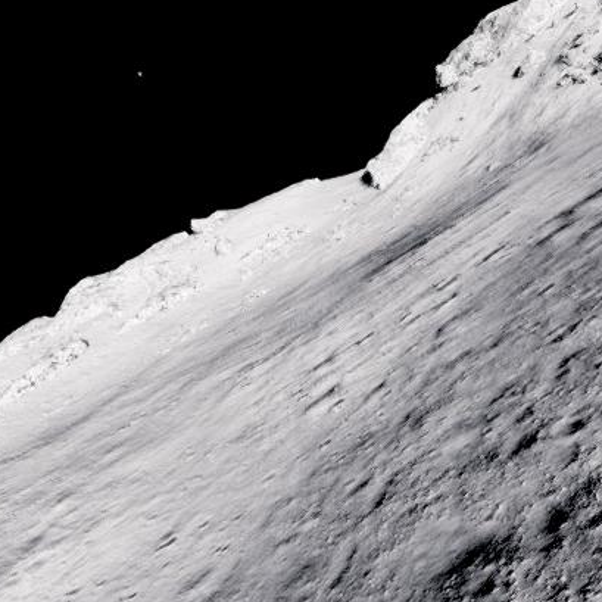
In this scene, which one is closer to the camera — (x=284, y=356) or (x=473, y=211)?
(x=284, y=356)

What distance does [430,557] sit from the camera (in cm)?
775

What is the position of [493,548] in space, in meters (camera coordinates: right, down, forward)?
(3.01, 3.90, 7.06)

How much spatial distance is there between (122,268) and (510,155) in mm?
59792

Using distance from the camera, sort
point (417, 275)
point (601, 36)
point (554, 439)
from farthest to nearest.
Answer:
point (601, 36), point (417, 275), point (554, 439)

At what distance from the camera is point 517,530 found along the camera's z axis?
7.06 m

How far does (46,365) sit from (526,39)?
6964 cm

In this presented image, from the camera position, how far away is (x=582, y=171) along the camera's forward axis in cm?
2132

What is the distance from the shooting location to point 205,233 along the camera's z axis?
78.5m

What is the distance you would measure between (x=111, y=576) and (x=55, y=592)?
9.55 feet

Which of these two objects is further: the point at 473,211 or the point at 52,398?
the point at 52,398

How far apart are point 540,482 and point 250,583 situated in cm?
711

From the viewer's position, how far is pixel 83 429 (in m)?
35.1

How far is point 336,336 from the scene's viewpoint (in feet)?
74.4

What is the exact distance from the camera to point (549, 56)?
55062 millimetres

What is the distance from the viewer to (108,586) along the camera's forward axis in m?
14.6

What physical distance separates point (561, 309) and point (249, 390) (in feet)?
50.4

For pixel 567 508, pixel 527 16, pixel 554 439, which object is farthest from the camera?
pixel 527 16

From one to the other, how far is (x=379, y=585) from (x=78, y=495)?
66.1ft

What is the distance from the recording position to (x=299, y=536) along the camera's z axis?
1101 centimetres

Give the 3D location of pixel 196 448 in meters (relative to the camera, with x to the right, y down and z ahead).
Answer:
(-4.84, 6.84, 20.82)

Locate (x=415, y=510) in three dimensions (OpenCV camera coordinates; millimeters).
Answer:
(2290, 4230, 9089)

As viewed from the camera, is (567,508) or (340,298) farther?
(340,298)
